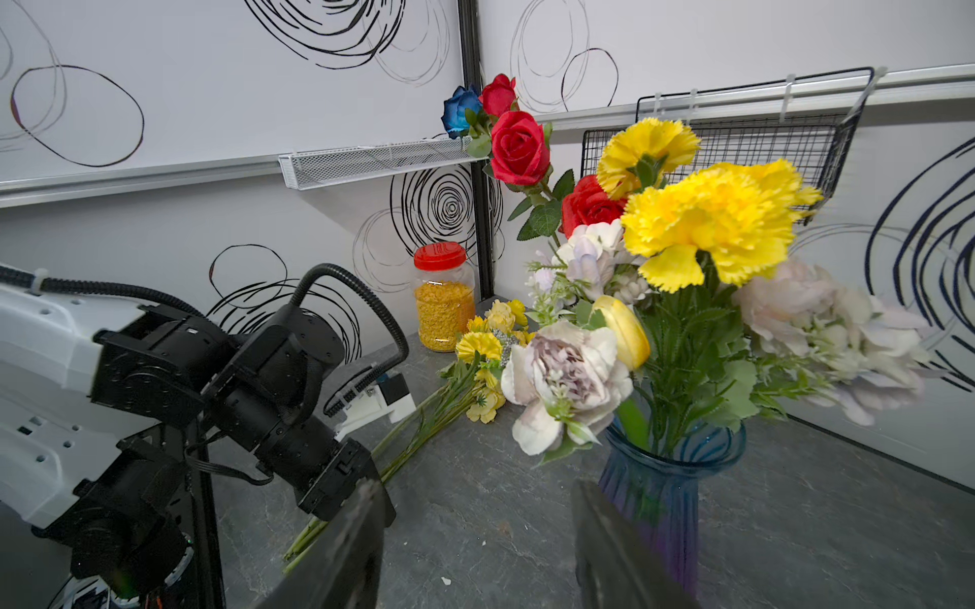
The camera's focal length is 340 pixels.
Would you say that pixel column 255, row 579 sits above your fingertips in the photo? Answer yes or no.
No

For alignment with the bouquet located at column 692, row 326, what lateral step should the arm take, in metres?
0.131 metres right

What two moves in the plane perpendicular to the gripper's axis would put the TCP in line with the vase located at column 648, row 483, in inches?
4.7 inches right, 4.9 inches down

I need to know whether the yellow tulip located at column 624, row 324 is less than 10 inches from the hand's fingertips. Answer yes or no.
Yes

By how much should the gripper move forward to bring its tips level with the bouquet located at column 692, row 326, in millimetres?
120 millimetres

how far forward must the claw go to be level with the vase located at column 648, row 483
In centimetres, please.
10.0 centimetres

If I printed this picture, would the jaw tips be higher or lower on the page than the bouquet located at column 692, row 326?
Lower

